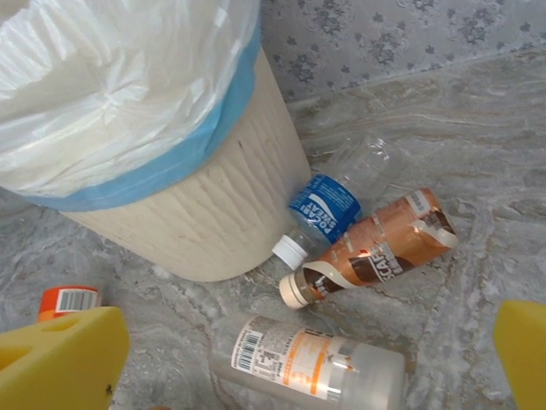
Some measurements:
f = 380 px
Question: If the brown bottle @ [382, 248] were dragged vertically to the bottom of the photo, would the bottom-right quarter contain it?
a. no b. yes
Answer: b

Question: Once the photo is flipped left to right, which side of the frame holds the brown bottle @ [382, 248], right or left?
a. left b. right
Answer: a

